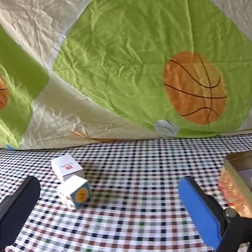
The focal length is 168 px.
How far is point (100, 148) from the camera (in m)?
0.397
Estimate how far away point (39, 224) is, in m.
0.195
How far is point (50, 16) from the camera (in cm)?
28.3
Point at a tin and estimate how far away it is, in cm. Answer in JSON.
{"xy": [234, 191], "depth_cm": 16.4}
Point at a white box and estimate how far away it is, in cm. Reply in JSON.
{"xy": [66, 167], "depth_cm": 29.0}
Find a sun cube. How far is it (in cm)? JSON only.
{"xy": [75, 191], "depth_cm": 21.9}
